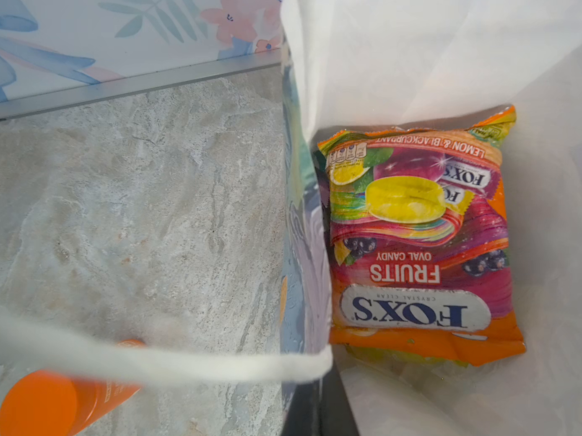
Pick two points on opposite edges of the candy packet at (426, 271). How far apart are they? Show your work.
Actual size ≈ 15.1 cm
Endpoints: (415, 128), (433, 357)
Size in pixels = √((433 − 415)² + (357 − 128)²) = 230 px
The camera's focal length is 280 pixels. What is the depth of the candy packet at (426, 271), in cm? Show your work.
Distance from the camera = focal length × actual size / size in pixels = 280 × 15.1 / 230 = 18.4 cm
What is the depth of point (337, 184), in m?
0.209
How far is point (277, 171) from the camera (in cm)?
36.0
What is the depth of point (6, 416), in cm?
19.5
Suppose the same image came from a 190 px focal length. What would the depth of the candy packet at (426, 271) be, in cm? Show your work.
Distance from the camera = focal length × actual size / size in pixels = 190 × 15.1 / 230 = 12.5 cm
